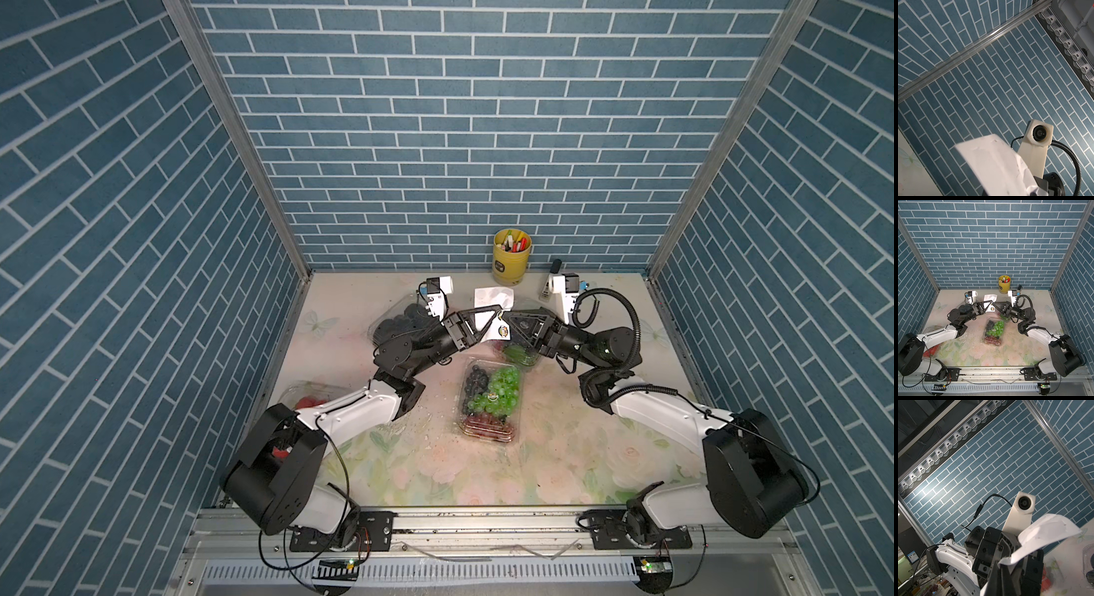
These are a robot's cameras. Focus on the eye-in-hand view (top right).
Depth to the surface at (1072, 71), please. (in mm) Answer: Roughly 726 mm.
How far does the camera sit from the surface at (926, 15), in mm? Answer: 555 mm, roughly.
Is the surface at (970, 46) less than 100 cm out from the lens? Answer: yes
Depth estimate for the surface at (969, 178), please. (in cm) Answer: About 65.8 cm from the camera.
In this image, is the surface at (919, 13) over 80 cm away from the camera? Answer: no
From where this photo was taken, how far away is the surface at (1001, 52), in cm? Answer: Around 78.9 cm.
